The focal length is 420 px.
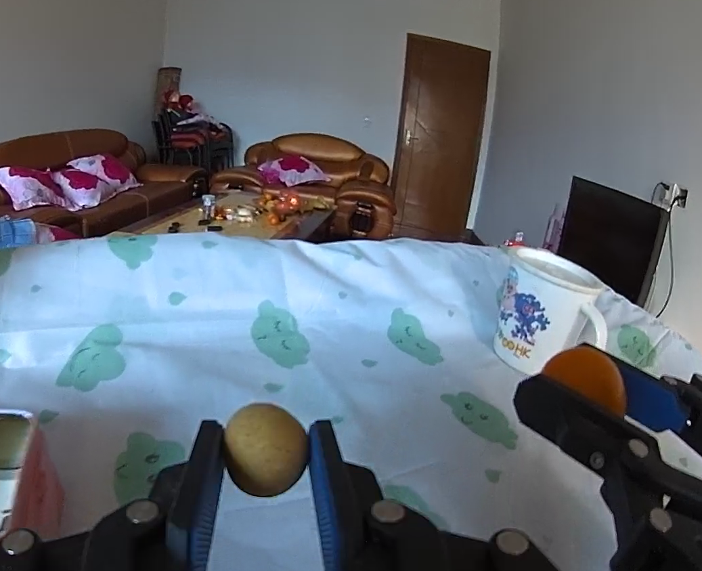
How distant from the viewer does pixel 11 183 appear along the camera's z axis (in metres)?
1.65

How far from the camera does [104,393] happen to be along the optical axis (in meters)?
0.22

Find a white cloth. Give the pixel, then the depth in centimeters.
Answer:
(210, 340), 29.9 centimeters

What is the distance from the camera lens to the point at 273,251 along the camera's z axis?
1.180 feet

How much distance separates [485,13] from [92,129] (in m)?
4.05

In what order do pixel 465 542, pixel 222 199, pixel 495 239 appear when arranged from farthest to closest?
1. pixel 495 239
2. pixel 222 199
3. pixel 465 542

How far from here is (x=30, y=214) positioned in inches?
60.41

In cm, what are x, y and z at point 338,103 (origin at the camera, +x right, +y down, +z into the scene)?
(-6.1, -185.9, 395.2)

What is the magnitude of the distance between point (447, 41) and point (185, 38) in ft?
9.11

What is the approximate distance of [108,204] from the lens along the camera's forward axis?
2.20 m

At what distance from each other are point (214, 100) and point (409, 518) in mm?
4595

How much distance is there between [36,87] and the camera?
84.05 inches

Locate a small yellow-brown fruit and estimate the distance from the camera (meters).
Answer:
(265, 457), 0.099 meters

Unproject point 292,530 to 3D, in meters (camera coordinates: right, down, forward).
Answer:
(-0.023, 0.113, 0.167)

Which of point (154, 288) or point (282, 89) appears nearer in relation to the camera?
point (154, 288)

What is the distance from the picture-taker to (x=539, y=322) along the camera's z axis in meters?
0.33

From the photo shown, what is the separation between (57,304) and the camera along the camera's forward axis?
25.9 cm

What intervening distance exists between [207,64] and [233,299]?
4.45m

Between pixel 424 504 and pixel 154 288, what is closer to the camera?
pixel 424 504
